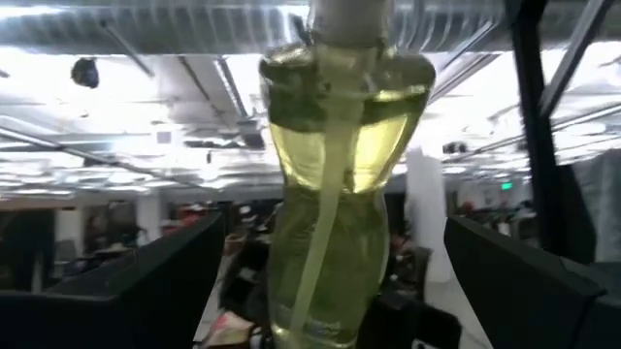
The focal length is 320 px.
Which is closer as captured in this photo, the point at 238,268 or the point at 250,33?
the point at 238,268

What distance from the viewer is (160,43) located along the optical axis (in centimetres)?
200.6

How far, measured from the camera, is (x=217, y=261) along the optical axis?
0.098m

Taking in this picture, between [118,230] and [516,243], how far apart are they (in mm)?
5880

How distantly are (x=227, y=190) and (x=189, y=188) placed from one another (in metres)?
0.628

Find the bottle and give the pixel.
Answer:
(340,184)

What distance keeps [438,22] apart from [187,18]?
1518 mm

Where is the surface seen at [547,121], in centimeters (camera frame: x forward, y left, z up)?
(58.3, -44.1, 10.5)

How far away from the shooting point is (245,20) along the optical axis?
6.258 ft

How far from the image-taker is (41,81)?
3023mm

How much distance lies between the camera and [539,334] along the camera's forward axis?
7.0 cm

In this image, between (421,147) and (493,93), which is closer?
(493,93)

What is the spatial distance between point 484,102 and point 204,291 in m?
4.307

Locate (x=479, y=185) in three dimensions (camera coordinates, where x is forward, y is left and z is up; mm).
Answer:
(4866, -2602, -128)

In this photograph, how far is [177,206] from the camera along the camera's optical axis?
510.7 cm

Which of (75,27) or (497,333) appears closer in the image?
(497,333)

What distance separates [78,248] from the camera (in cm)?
483.9

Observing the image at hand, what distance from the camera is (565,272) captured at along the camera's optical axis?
0.067 metres
